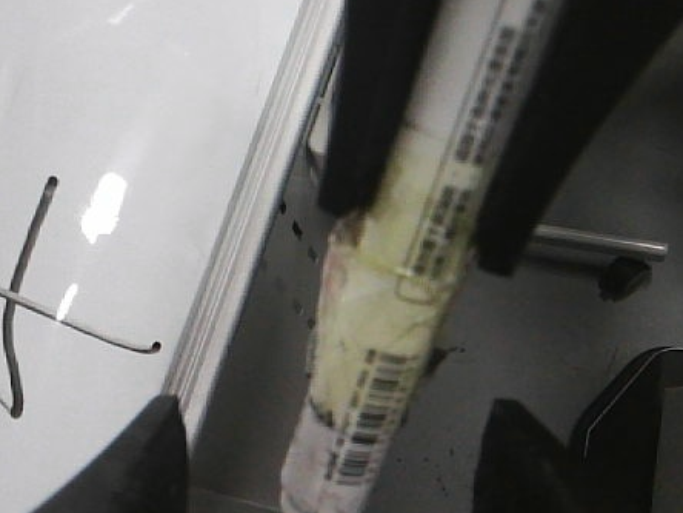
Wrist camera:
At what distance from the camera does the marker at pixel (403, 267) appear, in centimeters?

About 9.0cm

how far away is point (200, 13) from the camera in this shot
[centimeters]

About 30.5cm

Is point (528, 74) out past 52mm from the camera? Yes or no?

Yes

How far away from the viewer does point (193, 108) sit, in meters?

About 0.297m

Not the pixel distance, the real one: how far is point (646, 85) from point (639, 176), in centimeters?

About 17.3cm

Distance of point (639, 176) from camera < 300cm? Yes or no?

Yes

